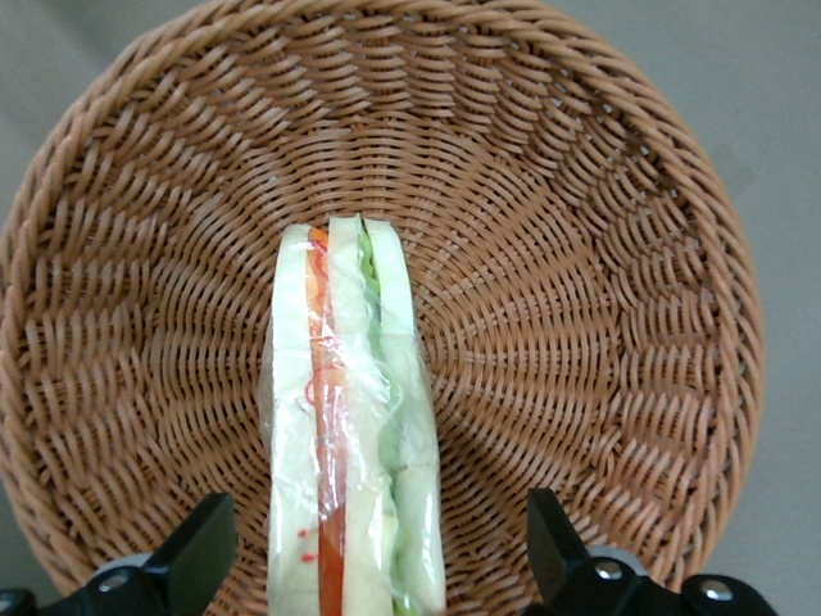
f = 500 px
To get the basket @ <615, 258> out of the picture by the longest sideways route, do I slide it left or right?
Left.

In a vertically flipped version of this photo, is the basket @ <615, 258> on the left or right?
Right.

